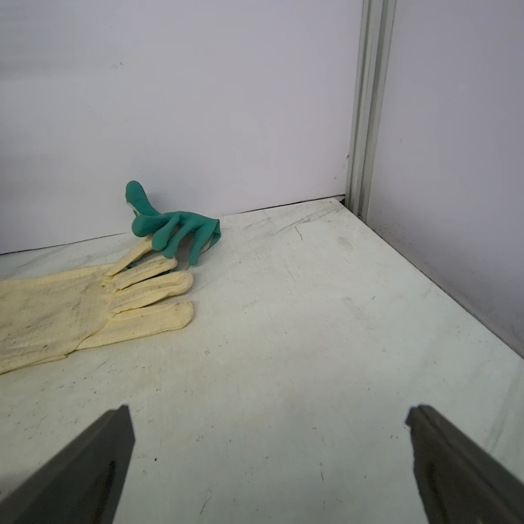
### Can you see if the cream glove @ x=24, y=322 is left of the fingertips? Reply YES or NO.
YES

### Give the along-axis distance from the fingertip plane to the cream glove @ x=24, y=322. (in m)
0.175m

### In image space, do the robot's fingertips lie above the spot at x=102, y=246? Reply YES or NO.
NO

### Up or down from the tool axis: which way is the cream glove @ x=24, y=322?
down

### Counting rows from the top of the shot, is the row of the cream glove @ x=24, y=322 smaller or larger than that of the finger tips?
smaller

